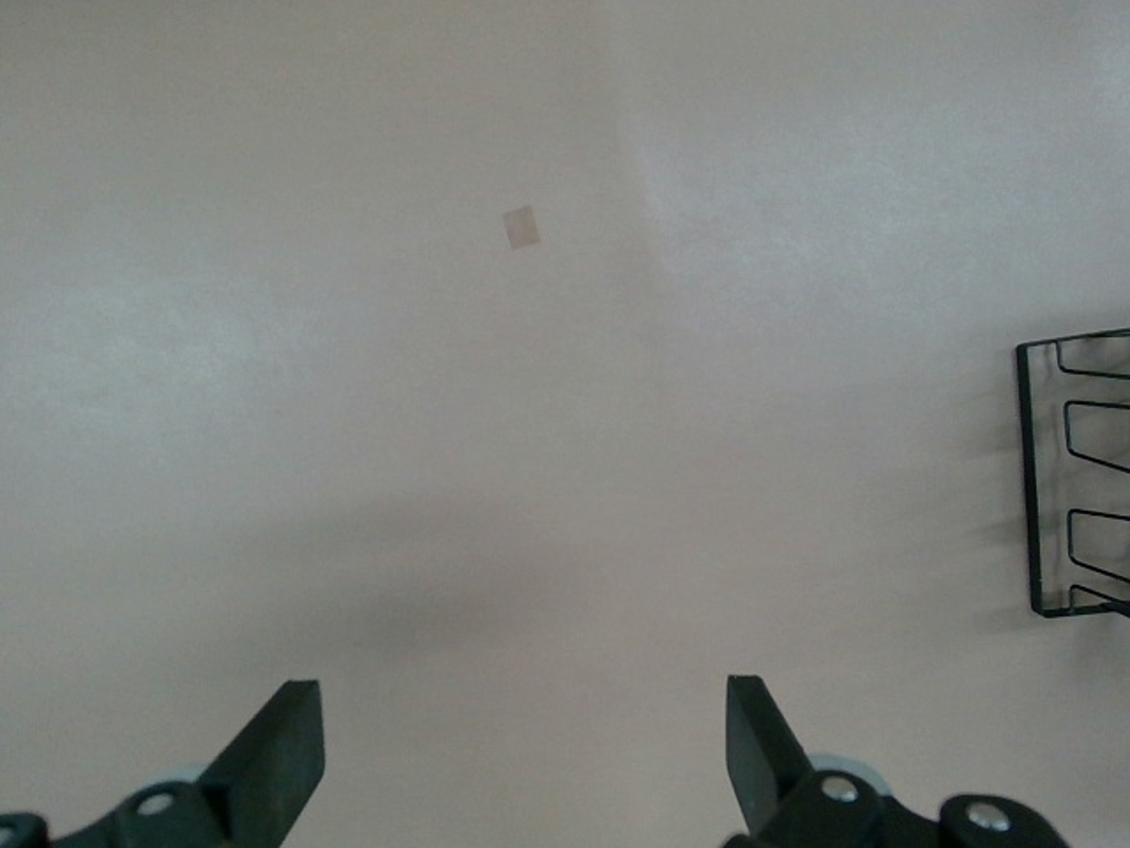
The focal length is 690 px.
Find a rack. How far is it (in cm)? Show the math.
Pixel: (1072, 476)
Edges: (1072, 336), (1072, 615)
Size in the image = 615 − 336 = 279 px
Real size ≈ 22.9 cm
Depth = focal length × real size / size in the image = 690 × 22.9 / 279 = 56.6 cm
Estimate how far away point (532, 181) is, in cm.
54.0
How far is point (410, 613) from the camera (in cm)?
58.3
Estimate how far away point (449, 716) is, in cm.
59.2
